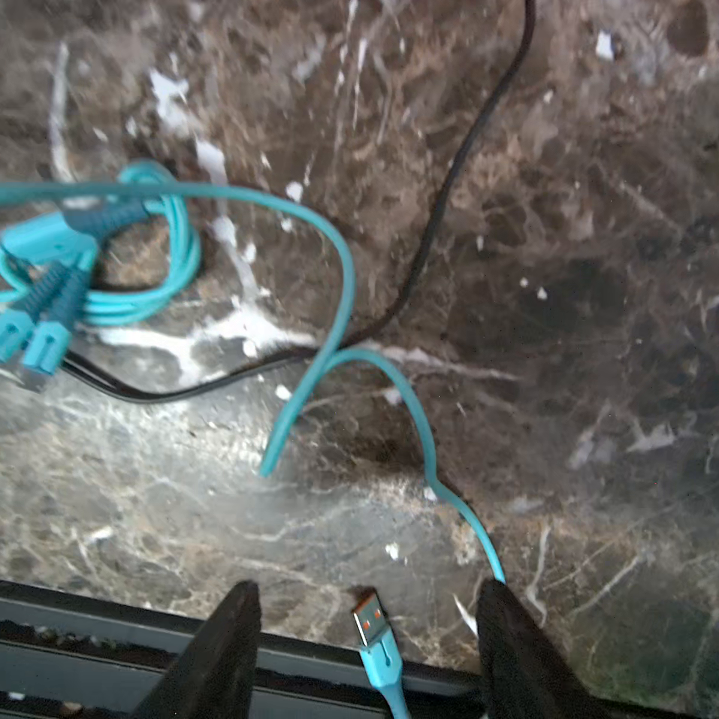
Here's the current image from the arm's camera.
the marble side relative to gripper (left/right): right
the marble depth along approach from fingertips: 3.2 in
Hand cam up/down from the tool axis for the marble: up
